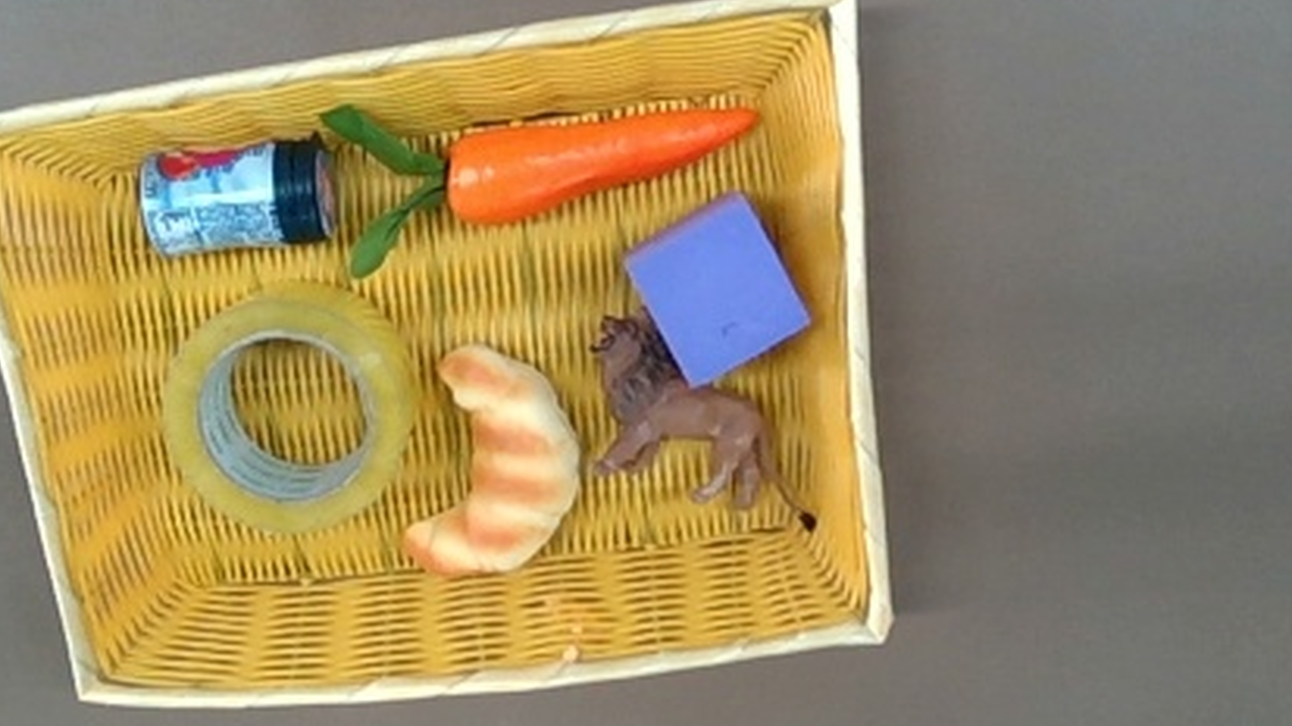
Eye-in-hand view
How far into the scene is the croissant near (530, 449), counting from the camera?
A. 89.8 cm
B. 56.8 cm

B.

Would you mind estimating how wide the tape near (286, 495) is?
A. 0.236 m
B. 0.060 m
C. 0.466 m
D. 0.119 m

D.

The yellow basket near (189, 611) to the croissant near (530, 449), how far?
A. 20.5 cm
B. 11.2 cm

A.

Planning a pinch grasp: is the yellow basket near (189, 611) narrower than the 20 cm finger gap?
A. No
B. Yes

A.

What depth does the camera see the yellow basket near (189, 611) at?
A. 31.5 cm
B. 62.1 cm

B.

